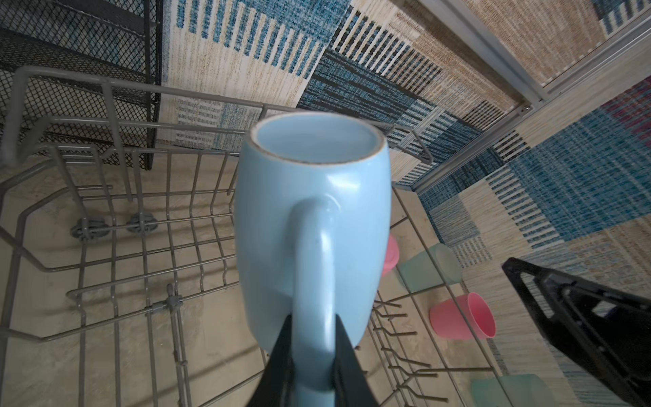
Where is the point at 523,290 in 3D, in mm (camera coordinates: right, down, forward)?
(214, 88, 230)

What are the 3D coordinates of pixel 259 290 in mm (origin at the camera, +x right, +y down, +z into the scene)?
(-22, 37, 96)

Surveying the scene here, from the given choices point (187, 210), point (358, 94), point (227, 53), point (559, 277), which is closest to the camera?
point (559, 277)

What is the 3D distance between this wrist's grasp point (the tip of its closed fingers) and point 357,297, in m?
0.023

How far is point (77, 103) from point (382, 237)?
43.0 centimetres

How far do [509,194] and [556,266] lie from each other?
0.183 m

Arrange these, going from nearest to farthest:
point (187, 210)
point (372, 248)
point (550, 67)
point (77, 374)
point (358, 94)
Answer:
1. point (372, 248)
2. point (77, 374)
3. point (187, 210)
4. point (358, 94)
5. point (550, 67)

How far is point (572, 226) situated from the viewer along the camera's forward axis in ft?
1.689

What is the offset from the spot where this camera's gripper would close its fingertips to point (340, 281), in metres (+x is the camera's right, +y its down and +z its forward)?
(0.012, -0.019, -0.004)

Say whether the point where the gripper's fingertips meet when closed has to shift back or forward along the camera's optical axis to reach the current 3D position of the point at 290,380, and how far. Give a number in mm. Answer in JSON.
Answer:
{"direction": "back", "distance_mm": 28}

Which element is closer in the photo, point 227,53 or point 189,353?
point 189,353

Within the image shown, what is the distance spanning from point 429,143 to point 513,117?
0.215 metres

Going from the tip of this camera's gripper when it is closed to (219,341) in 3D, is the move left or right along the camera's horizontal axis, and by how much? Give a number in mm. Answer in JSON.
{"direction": "left", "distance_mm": 126}

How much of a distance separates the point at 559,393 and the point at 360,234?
0.793 m

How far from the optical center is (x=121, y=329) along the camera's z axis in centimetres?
26.7

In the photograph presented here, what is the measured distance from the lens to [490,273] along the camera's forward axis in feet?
2.100

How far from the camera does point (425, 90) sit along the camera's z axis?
1.613 feet

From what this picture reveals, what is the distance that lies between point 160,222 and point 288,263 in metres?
0.322

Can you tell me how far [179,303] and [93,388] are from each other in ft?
0.333

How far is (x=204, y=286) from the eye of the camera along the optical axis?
0.332 m

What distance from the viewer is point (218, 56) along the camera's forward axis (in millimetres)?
344

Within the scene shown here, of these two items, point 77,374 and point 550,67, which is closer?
point 77,374

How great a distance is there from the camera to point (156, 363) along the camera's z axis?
26.8 centimetres

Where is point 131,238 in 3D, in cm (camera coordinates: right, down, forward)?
(-24.9, 5.4, 31.3)

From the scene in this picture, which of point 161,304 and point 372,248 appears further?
point 161,304

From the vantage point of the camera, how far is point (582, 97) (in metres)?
0.517

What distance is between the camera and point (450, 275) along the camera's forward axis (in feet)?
1.477
